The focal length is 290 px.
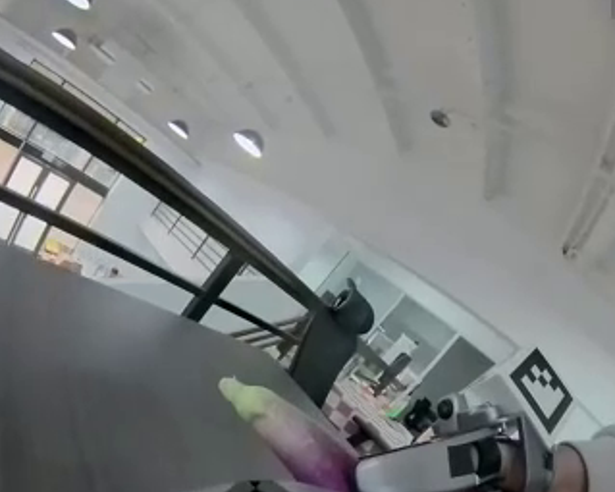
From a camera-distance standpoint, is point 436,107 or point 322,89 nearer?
point 436,107

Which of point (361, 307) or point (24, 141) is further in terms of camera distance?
point (24, 141)

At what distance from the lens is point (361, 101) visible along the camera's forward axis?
163.40 inches

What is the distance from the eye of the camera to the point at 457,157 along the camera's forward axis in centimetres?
379.3

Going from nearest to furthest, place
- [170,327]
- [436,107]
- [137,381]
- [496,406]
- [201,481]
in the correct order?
[496,406]
[201,481]
[137,381]
[170,327]
[436,107]

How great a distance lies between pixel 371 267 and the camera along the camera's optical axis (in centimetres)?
540.8

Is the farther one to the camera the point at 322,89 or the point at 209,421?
the point at 322,89

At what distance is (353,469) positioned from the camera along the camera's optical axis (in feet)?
0.472

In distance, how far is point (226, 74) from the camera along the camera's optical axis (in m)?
5.146

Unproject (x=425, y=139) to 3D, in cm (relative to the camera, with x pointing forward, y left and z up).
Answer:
(398.9, -158.0, 146.1)

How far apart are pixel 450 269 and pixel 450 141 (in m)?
1.589

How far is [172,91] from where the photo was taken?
614.4 cm

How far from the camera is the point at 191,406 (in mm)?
353

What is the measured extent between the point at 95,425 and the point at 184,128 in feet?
25.329

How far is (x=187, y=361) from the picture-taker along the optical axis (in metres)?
0.471

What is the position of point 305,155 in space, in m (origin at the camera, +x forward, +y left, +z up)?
(5.560, 0.013, 1.681)

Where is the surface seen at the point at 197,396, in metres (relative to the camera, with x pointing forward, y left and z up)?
(0.388, 0.170, -0.231)

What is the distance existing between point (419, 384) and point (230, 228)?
182.60 inches

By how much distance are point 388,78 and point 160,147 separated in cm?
544.5

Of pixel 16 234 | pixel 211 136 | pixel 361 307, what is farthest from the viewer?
pixel 211 136

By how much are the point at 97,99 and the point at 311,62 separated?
15.743 ft

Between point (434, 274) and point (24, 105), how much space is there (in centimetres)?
385.9

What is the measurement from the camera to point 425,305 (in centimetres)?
480.1
